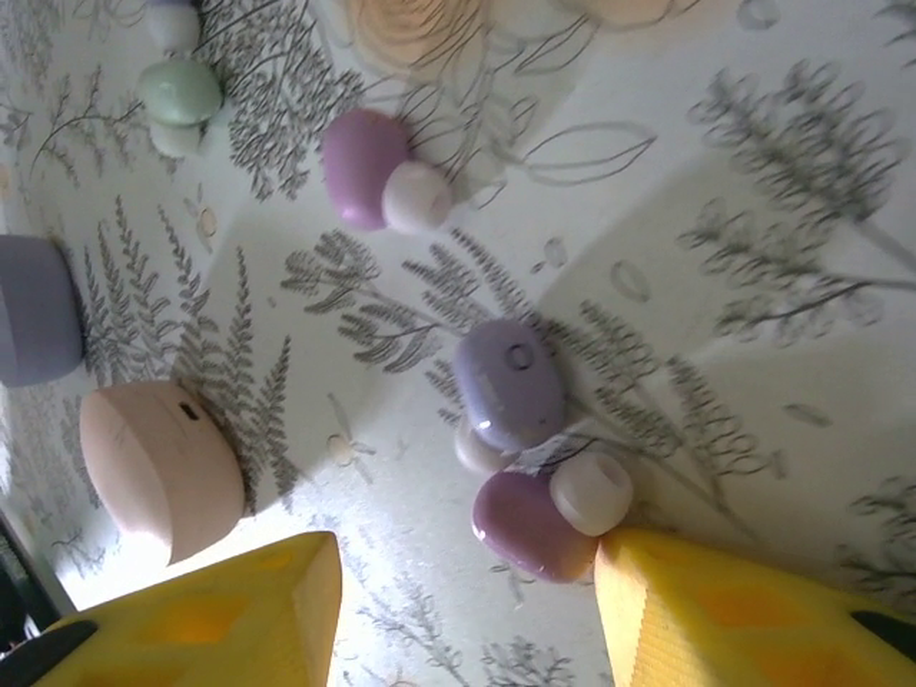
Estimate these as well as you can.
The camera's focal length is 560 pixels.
gripper aperture needed for the pink case seen at 161,464? Give it in centimeters. Reply in plain English.

From the image, the width of the pink case seen at 161,464 is estimated at 4.1 centimetres.

